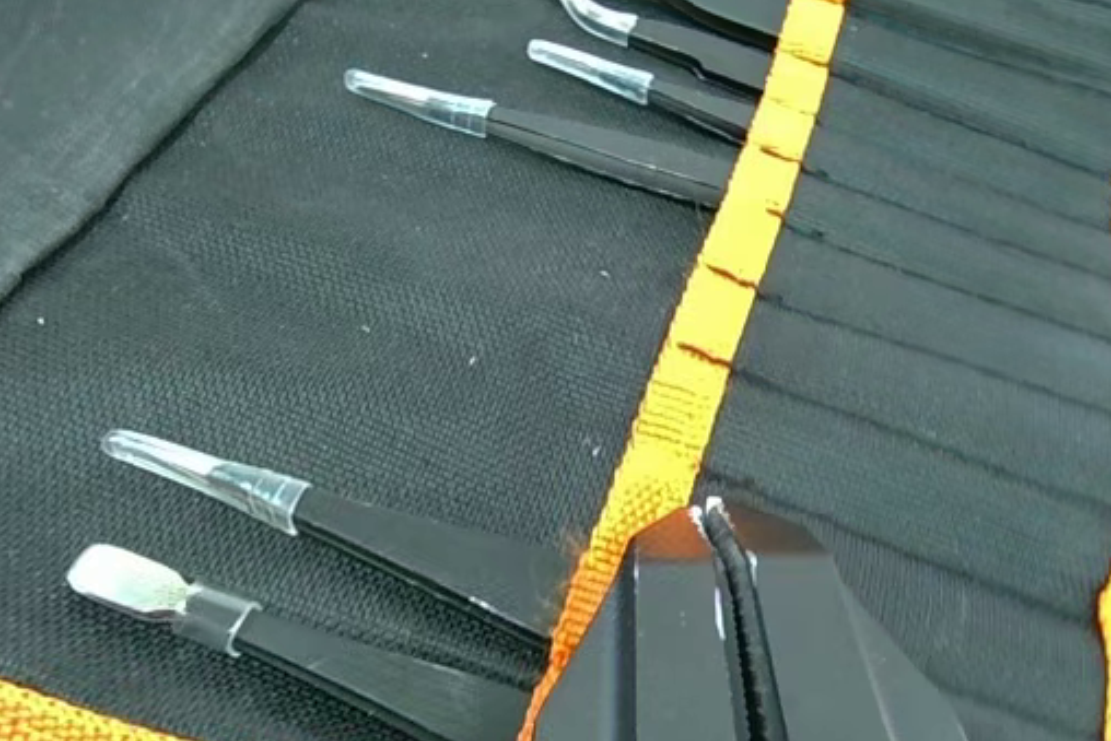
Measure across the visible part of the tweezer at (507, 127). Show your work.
True span ≈ 6.8 cm
Edge pixels: (347, 85), (725, 185)
Apparent span = √((725 − 347)² + (185 − 85)²) = 391 px
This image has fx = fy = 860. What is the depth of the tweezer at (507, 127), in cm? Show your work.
Distance = focal length × true span / apparent span = 860 × 6.8 / 391 = 15.0 cm
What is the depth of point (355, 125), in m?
0.146
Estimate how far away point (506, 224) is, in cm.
14.0
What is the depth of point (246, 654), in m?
0.098
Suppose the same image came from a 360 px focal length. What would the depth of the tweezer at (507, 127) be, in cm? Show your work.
Distance = focal length × true span / apparent span = 360 × 6.8 / 391 = 6.3 cm
